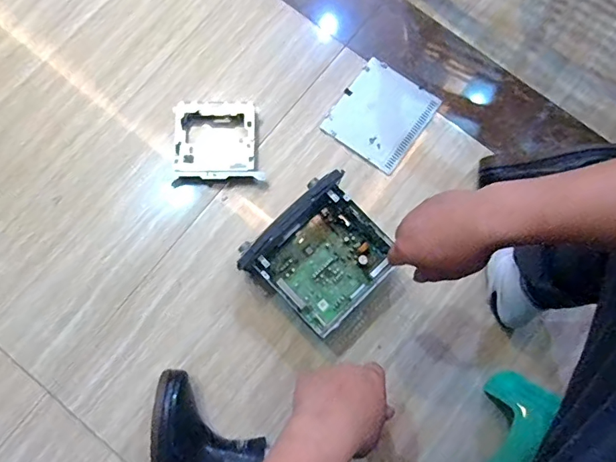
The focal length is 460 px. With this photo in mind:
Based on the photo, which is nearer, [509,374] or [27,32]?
[509,374]

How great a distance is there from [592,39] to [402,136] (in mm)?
434

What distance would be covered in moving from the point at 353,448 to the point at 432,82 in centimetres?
69.2

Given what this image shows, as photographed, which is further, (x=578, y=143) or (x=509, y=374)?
(x=578, y=143)

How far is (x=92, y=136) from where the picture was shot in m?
0.821

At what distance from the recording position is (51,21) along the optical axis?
878mm

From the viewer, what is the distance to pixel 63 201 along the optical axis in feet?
2.663

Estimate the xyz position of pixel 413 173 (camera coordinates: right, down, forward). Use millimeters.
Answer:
(189, -104, 822)

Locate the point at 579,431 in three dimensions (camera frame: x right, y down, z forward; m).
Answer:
(0.244, 0.181, 0.417)

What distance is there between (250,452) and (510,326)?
1.524 feet

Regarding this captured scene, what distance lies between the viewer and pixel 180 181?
2.615 ft

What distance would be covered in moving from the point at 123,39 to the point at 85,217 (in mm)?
359

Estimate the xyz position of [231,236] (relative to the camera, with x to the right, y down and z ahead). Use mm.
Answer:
(-134, 9, 796)

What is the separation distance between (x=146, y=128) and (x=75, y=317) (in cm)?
35.4

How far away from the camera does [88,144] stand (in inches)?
32.34

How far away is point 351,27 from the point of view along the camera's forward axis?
2.815ft

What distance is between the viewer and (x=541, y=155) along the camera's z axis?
823 mm

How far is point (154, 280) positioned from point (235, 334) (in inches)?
6.73

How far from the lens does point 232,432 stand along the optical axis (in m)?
0.719

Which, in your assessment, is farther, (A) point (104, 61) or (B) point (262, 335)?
(A) point (104, 61)

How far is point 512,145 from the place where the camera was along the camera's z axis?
83.2 centimetres
